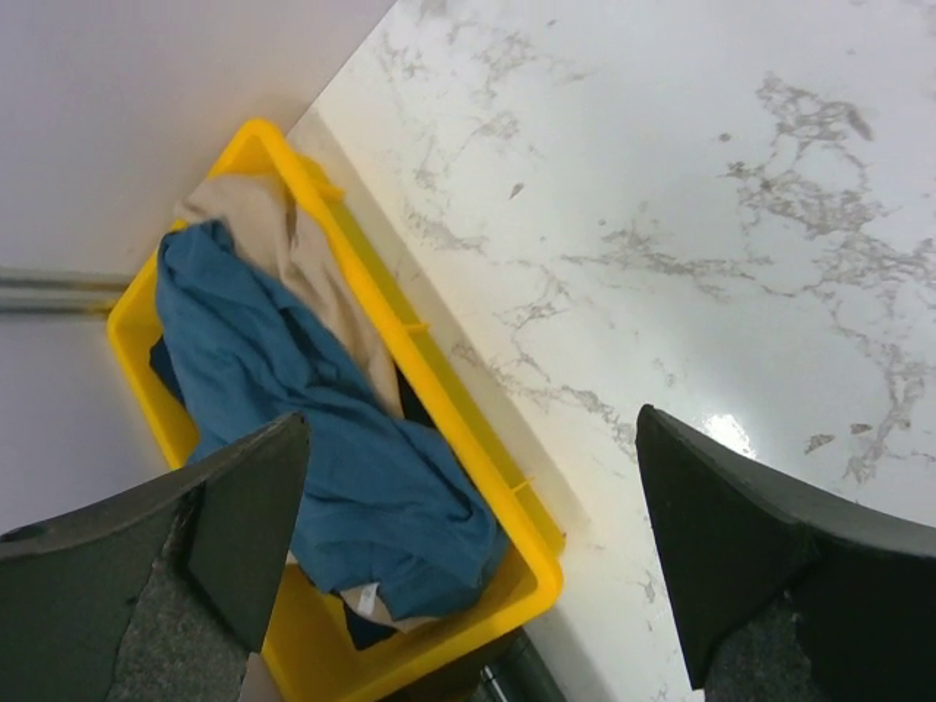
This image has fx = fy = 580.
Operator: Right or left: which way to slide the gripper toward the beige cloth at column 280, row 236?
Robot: Left
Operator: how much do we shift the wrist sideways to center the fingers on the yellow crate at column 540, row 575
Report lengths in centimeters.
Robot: Right: 3.7 centimeters
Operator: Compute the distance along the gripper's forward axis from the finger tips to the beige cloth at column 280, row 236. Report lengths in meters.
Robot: 0.216 meters
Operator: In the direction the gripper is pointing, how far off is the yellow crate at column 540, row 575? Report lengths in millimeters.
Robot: 25 millimeters
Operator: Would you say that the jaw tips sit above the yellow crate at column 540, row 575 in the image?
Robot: Yes
